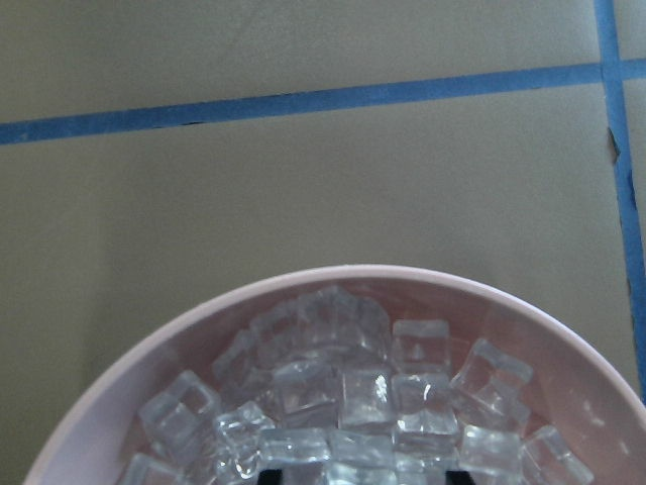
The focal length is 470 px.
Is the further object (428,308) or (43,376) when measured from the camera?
(43,376)

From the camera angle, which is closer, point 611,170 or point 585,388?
point 585,388

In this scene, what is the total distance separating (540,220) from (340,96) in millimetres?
118

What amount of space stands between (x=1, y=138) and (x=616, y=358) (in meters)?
0.321

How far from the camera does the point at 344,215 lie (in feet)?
0.752

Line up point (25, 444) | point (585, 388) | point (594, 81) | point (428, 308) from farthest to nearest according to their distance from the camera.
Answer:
point (594, 81)
point (25, 444)
point (428, 308)
point (585, 388)

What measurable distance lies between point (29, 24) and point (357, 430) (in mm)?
234

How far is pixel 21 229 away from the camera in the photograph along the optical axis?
21.8cm

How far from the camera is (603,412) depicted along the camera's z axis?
150mm

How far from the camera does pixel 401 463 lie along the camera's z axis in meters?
0.168

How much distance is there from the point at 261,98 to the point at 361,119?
0.050 metres

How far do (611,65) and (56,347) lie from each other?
1.012 feet

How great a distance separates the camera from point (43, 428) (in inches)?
8.60

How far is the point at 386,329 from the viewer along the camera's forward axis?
17.5 cm

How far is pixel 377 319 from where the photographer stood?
0.170 m

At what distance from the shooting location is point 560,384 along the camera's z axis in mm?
163

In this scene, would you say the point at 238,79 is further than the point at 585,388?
Yes

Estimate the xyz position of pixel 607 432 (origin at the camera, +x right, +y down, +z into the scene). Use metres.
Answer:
(0.094, 0.064, 0.155)

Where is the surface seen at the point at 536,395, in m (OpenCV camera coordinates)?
(0.081, 0.059, 0.179)

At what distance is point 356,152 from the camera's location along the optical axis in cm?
23.0

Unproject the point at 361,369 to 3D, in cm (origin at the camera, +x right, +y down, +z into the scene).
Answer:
(1.4, 4.8, 17.4)

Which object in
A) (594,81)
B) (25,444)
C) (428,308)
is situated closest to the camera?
(428,308)

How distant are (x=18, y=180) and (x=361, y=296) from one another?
0.173 meters
